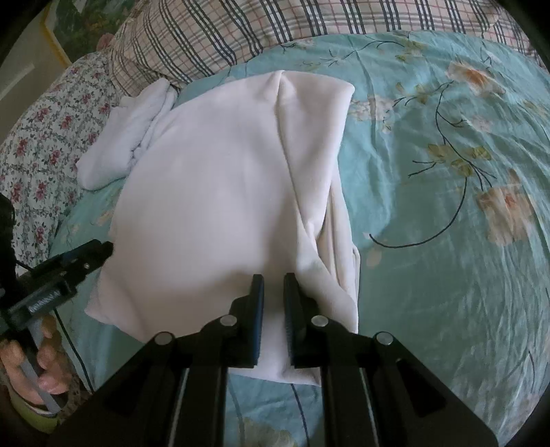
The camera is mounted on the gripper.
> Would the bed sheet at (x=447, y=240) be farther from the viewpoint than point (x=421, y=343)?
Yes.
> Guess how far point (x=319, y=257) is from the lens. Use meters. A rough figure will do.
0.11 meters.
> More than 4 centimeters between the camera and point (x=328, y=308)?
Yes.
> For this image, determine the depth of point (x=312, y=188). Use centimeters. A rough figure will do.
12 centimeters.
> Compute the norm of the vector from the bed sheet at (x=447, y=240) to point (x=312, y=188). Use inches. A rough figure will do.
4 inches.
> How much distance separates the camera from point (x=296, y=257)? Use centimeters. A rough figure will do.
11 centimeters.
